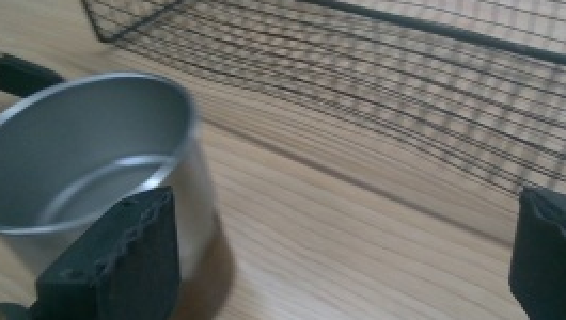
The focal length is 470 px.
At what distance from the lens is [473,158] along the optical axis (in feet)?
0.777

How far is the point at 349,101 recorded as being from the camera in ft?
0.945

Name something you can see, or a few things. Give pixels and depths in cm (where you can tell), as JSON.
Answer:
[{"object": "basket", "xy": [451, 37]}, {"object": "cup", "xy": [84, 161], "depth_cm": 19.9}]

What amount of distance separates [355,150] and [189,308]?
12.2cm

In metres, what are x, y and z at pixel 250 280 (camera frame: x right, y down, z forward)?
(-0.014, 0.053, 0.202)

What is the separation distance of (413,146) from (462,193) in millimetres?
41

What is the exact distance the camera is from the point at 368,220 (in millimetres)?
218

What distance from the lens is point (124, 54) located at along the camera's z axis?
37.6 centimetres

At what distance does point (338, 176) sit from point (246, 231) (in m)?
0.057

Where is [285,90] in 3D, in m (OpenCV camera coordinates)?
(0.002, -0.045, 0.307)

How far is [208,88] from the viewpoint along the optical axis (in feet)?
1.056

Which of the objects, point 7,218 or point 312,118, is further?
point 312,118

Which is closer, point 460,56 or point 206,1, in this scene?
point 460,56

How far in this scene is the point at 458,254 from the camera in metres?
0.197

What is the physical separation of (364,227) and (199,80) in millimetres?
174

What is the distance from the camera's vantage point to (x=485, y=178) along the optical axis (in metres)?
0.226

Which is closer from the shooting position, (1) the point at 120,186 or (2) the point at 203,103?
(1) the point at 120,186

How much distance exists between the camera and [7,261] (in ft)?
0.756
